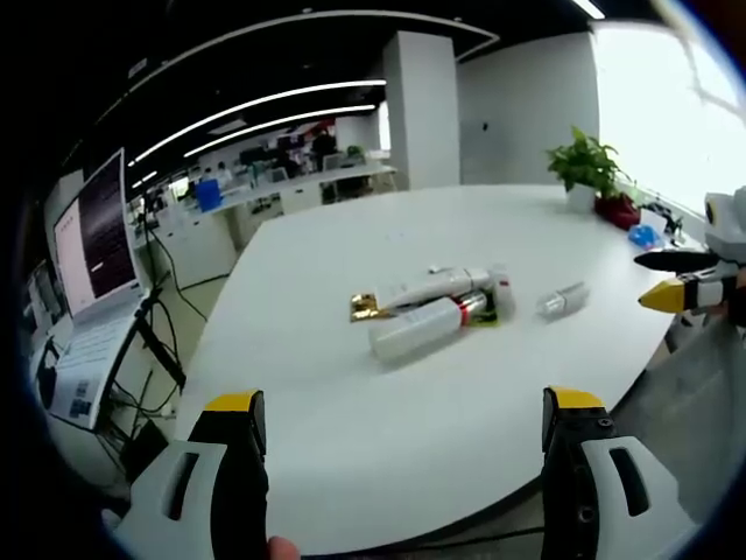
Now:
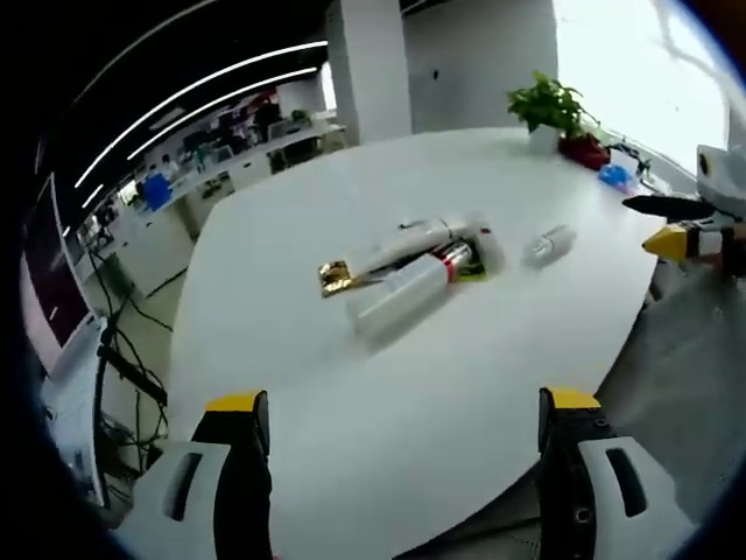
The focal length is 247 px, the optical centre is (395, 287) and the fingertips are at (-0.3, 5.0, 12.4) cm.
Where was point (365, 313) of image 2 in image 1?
[383, 339]
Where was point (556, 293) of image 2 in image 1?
[563, 344]
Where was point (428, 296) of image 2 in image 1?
[441, 333]
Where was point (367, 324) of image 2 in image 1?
[382, 350]
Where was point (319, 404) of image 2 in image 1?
[326, 409]
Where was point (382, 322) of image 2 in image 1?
[397, 350]
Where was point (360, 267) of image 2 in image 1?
[388, 302]
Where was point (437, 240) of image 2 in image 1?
[459, 287]
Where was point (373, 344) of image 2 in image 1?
[387, 368]
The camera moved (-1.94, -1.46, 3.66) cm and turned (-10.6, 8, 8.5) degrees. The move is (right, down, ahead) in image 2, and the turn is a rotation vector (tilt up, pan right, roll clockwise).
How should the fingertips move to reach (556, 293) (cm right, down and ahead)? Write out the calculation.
Match in image 1: (563, 344)
Lens distortion: too large to triangulate
Depth ≈ 27.7 cm
Right of the camera ≈ 21.3 cm
Down from the camera ≈ 0.8 cm
From the fingertips = (right, down, depth) - fingertips = (21.3, 0.8, 27.7) - (-0.3, 5.0, 12.4) = (21.6, -4.2, 15.3) cm
Between the fingers? no
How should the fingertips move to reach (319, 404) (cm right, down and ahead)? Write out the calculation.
Match in image 1: (326, 409)
Lens distortion: too large to triangulate
Depth ≈ 21.6 cm
Right of the camera ≈ -7.5 cm
Down from the camera ≈ 11.5 cm
From the fingertips = (right, down, depth) - fingertips = (-7.5, 11.5, 21.6) - (-0.3, 5.0, 12.4) = (-7.2, 6.5, 9.2) cm
Between the fingers? no
